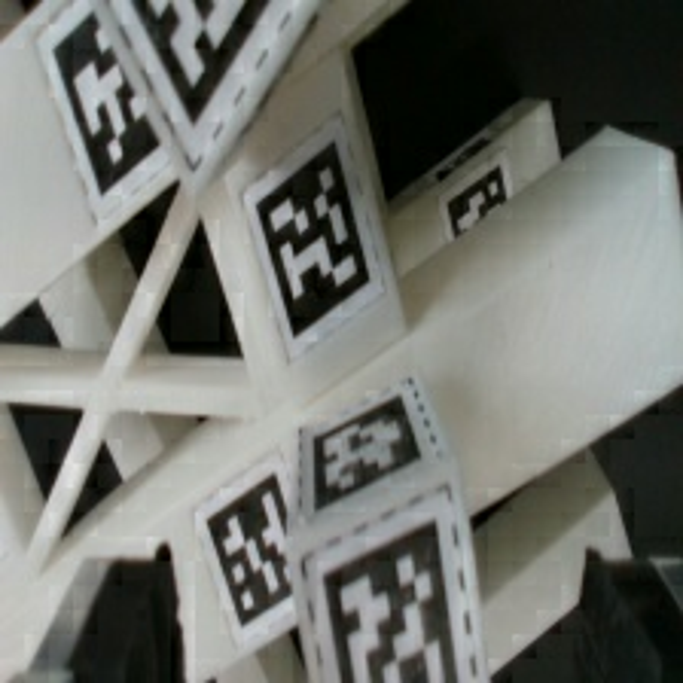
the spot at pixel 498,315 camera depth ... 11 centimetres
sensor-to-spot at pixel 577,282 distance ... 11 centimetres
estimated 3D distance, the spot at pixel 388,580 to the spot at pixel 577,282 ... 6 centimetres
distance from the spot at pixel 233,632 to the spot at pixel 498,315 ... 8 centimetres
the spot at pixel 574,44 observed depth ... 19 centimetres
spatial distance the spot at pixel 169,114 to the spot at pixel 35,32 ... 5 centimetres
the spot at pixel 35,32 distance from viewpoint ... 10 centimetres
